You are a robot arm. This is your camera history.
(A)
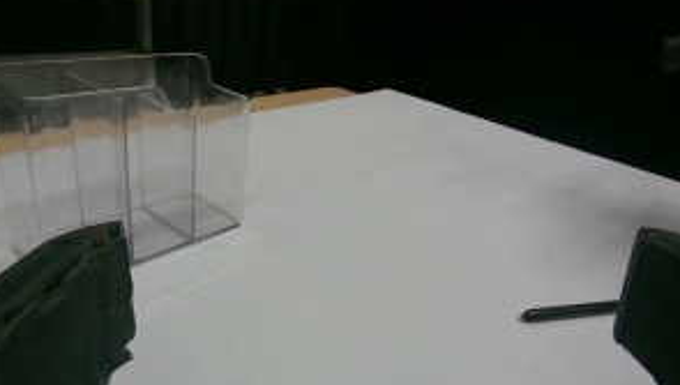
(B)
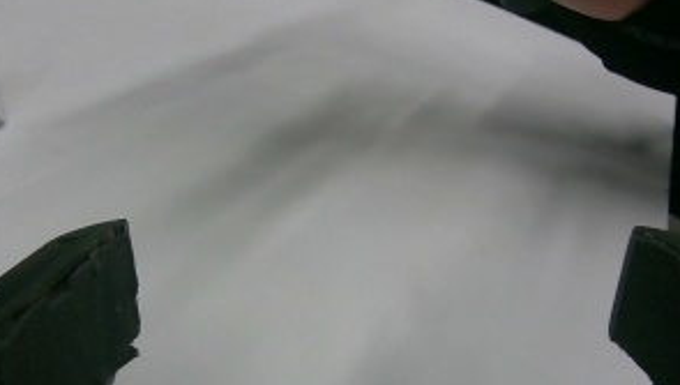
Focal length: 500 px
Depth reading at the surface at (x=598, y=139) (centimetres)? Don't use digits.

Thirty-eight centimetres.

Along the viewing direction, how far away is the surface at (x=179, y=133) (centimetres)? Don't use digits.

Twenty-six centimetres.

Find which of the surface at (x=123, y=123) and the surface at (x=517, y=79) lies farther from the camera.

The surface at (x=517, y=79).

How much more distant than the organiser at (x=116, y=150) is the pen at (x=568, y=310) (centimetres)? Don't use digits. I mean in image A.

Five centimetres.

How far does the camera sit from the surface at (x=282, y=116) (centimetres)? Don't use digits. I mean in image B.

Thirty centimetres.

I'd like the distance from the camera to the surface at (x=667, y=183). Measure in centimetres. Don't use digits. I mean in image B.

Thirty-six centimetres.

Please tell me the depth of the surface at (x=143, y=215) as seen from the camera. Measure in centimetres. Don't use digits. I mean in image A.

Twenty-seven centimetres.

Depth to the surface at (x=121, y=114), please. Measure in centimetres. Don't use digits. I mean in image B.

Twenty-six centimetres.

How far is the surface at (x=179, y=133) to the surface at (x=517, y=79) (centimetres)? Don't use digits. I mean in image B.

Twenty-eight centimetres.

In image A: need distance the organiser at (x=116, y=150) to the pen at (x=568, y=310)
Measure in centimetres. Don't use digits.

Twenty-seven centimetres.

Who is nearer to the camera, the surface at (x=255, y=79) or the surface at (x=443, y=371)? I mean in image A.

The surface at (x=443, y=371).

